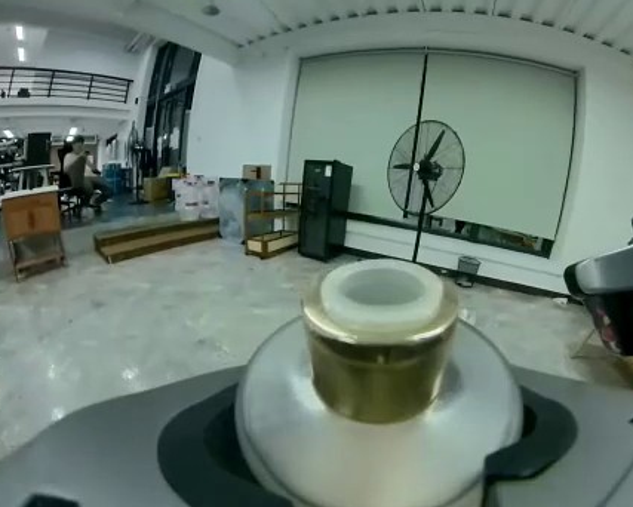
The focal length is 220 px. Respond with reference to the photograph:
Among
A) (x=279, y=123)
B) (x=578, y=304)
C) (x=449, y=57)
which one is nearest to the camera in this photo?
(x=578, y=304)

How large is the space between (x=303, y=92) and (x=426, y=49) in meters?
1.765

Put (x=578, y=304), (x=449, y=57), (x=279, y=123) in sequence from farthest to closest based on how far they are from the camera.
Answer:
(x=279, y=123) > (x=449, y=57) > (x=578, y=304)

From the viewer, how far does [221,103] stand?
3.501 metres

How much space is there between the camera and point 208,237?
3.095 meters

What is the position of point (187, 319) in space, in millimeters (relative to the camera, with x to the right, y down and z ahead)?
(-832, 411, 1380)

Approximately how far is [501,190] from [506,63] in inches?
61.14

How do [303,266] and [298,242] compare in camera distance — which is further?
[298,242]

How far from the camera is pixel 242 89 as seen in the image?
3.206m

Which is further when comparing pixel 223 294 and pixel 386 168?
pixel 386 168

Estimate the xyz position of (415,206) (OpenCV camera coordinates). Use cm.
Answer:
(86.1, -41.8, 181.2)

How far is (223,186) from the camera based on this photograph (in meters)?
2.956

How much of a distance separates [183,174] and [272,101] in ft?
8.397

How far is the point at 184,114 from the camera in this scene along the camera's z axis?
457.3 cm

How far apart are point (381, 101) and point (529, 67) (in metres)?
1.847

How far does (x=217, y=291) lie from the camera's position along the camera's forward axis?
176.1 centimetres

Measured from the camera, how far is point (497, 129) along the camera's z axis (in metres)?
1.727

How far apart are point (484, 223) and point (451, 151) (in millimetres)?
1165

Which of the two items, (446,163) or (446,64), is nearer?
(446,163)

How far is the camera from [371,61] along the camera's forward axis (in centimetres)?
228.4

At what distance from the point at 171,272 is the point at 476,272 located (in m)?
2.998

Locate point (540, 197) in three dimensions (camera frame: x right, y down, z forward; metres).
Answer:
(2.373, -0.621, 1.621)

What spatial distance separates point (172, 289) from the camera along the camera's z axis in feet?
5.661
